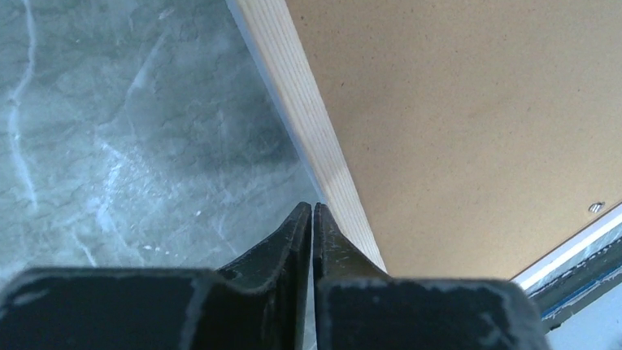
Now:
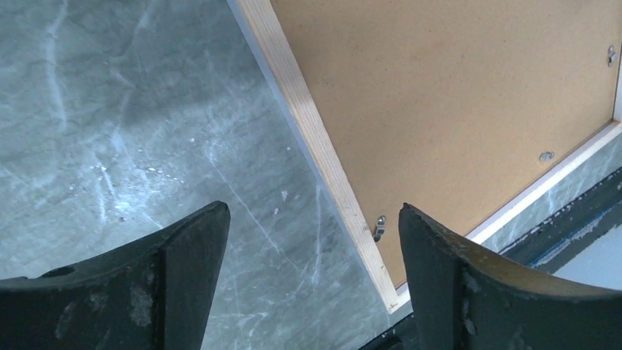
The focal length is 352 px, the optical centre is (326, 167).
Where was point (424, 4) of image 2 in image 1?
[495, 51]
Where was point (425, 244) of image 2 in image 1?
on the gripper
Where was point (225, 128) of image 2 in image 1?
[239, 197]
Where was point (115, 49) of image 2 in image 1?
[101, 115]
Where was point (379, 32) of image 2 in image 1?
[437, 86]
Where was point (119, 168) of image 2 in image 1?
[106, 250]
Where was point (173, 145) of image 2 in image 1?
[175, 220]
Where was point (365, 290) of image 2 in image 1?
hidden
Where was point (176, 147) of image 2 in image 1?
[178, 222]
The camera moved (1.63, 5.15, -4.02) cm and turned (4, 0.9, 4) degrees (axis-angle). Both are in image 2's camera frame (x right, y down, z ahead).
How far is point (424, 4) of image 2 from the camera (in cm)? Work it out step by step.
Match in image 1: (495, 51)
Lens distortion: small
With the camera's turn undone = (495, 51) rotated by (-4, -0.9, -4) degrees = (477, 67)
Shift in y = 67 - 4 = 63 px
Pixels from centre = 67 - 167 = -100 px
Depth = (focal length × move down - pixels from centre × move ahead) / shift = (352 × 5.15 - (-100) × (-4.02)) / 63 = (1812.8 - 402) / 63 = 1410.8 / 63 = 22.4 cm
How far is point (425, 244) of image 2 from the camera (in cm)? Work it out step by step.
Match in image 1: it moves with the camera, so can't triangulate
Estimated depth ≈ 10.6 cm
